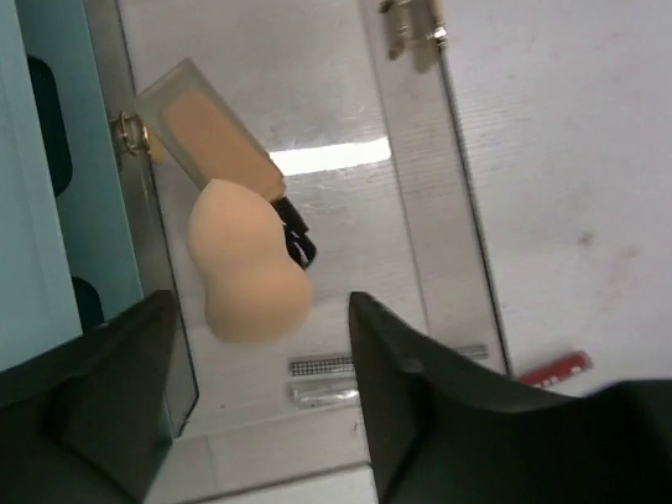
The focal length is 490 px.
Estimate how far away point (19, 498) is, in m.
0.062
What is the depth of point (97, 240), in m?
0.230
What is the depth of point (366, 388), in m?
0.121
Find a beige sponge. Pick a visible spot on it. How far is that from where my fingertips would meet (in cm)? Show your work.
Where the fingertips would meet: at (268, 302), depth ≈ 14.9 cm
Beige sponge: at (258, 292), depth ≈ 17.4 cm
Ahead = object depth - fingertip depth = 17.4 - 14.9 = 2.5 cm
Right of the fingertips ≈ -0.5 cm
Down from the fingertips ≈ -0.1 cm
Distance = sqrt(ahead^2 + right^2 + down^2) = sqrt(2.5^2 + (-0.5)^2 + (-0.1)^2) = 2.6 cm
